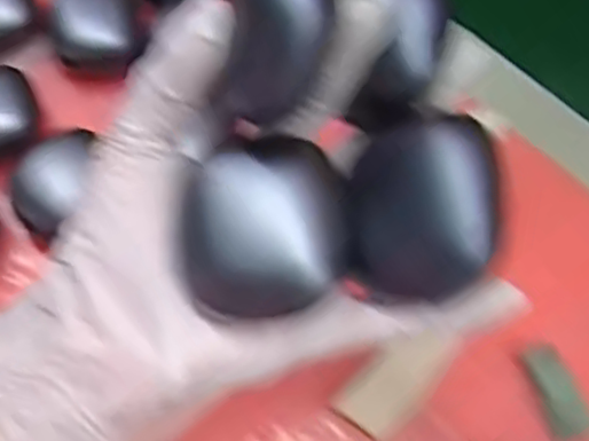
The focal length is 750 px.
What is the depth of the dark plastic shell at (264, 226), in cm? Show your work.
Edges: (267, 137), (266, 318)
Physical size ≈ 5.4 cm
Size in pixels = sqrt((267 - 266)^2 + (318 - 137)^2) = 181 px
Distance from the camera = focal length * physical size / size in pixels = 750 * 5.4 / 181 = 22.4 cm
